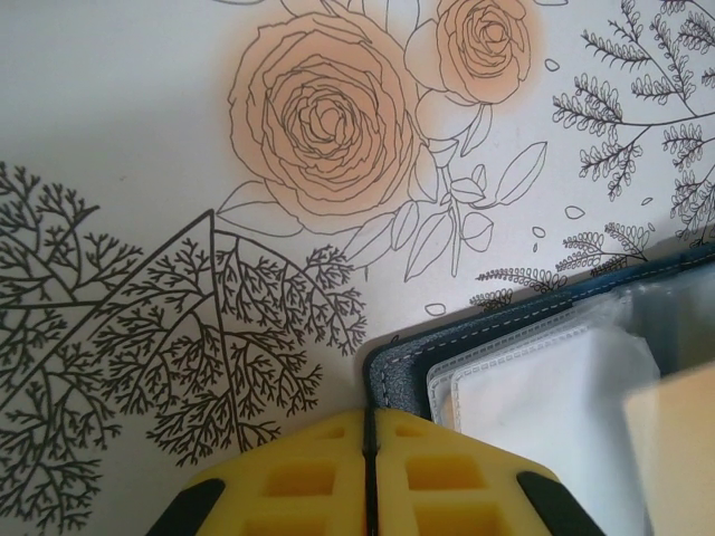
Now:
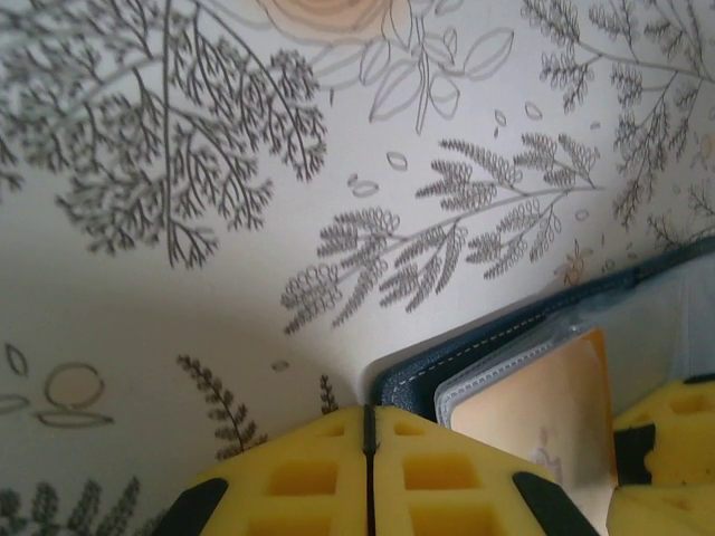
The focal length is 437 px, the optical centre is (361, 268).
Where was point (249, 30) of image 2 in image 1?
[284, 241]
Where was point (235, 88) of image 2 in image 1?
[277, 297]
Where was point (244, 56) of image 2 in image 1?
[282, 266]
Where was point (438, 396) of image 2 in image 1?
moved
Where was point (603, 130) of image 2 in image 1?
[657, 201]
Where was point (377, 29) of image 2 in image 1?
[403, 194]
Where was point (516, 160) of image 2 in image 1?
[559, 266]
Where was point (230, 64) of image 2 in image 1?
[271, 277]
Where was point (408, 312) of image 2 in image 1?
hidden
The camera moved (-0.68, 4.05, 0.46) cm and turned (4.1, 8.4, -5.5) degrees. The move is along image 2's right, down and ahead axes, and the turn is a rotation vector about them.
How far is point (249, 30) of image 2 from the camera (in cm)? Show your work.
Match in image 1: (284, 241)
Lens distortion: small
Without the rotation = (284, 241) rotated by (-4.1, -8.4, 5.5) degrees = (218, 261)
Shift in y = 261 - 30 = 231 px
Pixels from centre = 261 - 268 = -7 px
Depth = (focal length · move down - pixels from centre · move ahead) / shift = (437 · 4.05 - (-7) · 0.46) / 231 = (1769.85 - (-3.22)) / 231 = 1773.07 / 231 = 7.7 cm
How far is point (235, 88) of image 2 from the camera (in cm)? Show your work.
Match in image 1: (277, 297)
Lens distortion: small
Without the rotation = (277, 297) rotated by (-4.1, -8.4, 5.5) degrees = (203, 319)
Shift in y = 319 - 88 = 231 px
Pixels from centre = 319 - 268 = 51 px
Depth = (focal length · move down - pixels from centre · move ahead) / shift = (437 · 4.05 - 51 · 0.46) / 231 = (1769.85 - 23.46) / 231 = 1746.39 / 231 = 7.6 cm
